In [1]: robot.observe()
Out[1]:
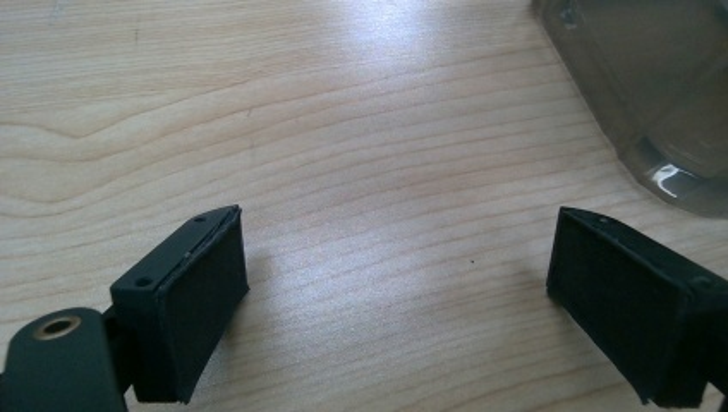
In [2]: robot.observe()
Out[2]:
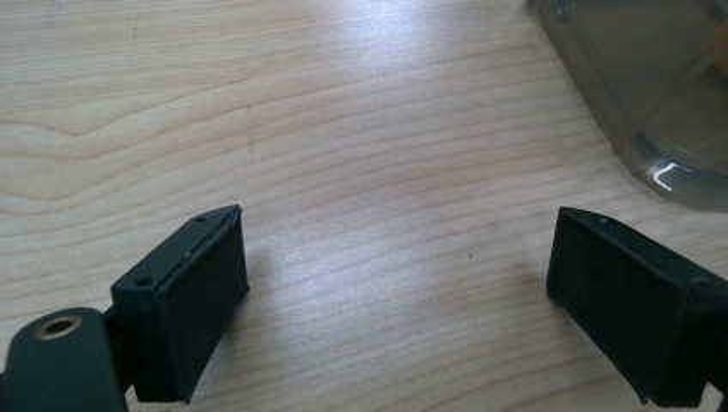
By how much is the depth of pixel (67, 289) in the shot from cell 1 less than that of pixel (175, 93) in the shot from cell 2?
3.3 centimetres

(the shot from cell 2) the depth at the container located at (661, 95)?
13.1 centimetres

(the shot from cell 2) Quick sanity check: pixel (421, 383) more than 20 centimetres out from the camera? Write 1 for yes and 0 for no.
0

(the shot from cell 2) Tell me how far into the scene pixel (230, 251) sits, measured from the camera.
8.1 centimetres

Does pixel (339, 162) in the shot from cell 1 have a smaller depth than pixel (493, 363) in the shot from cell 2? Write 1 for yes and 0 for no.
0

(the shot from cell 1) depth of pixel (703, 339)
5.7 centimetres

